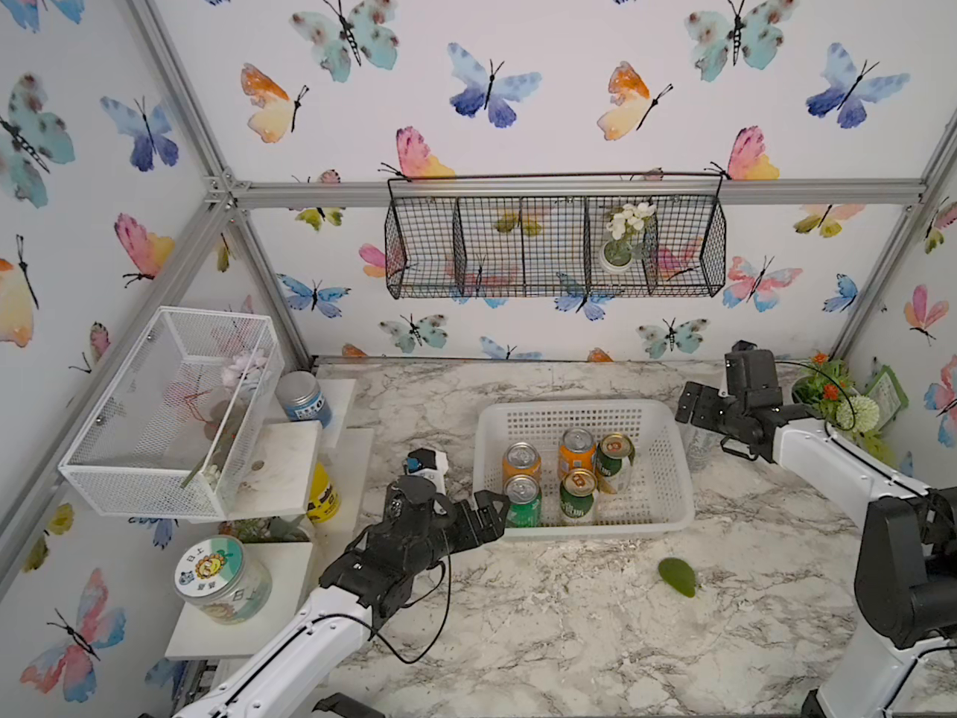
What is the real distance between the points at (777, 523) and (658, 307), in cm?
47.9
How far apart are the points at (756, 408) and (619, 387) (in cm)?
45.7
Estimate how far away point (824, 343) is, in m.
1.232
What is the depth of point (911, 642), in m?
0.513
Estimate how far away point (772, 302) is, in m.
1.145
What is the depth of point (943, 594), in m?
0.498
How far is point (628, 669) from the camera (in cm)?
83.1
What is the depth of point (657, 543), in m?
0.961
